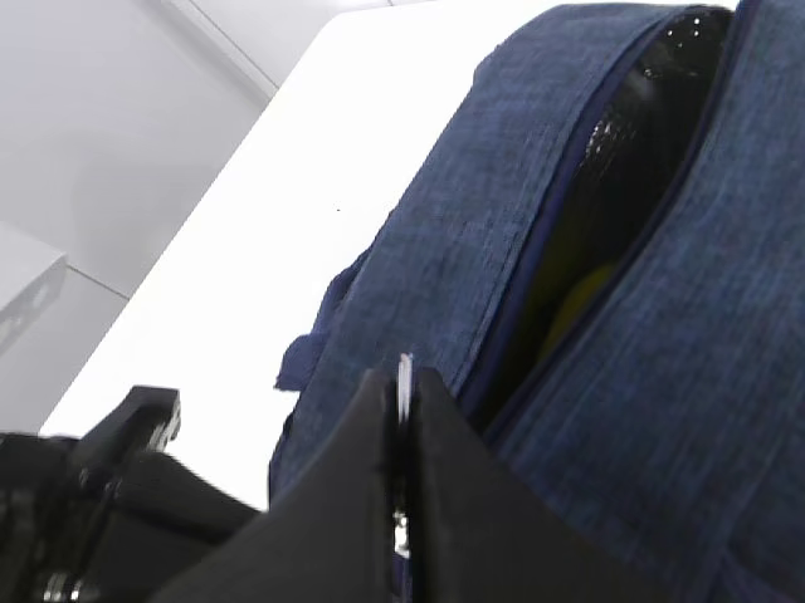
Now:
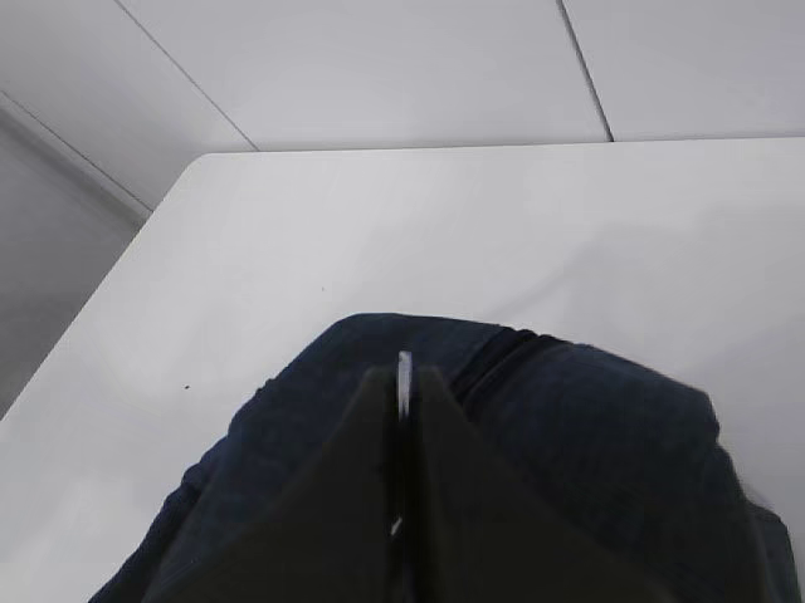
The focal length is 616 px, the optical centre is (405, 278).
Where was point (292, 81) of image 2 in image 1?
out of view
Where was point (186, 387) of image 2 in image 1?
[330, 210]
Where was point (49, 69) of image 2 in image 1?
out of view
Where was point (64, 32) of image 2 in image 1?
out of view
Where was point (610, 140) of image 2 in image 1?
out of view
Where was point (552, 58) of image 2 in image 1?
out of view
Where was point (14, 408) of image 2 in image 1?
[177, 240]
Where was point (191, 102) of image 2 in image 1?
out of view
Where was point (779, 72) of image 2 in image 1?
out of view
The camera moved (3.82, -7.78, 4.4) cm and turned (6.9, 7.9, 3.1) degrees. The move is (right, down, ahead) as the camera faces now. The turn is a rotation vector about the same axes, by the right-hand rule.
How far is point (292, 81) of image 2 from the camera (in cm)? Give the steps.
Same point in image 1: out of view, so can't triangulate
Depth by eye ≈ 50.2 cm
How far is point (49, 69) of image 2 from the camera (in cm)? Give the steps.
Same point in image 1: out of view, so can't triangulate
Depth by eye ≈ 65.2 cm
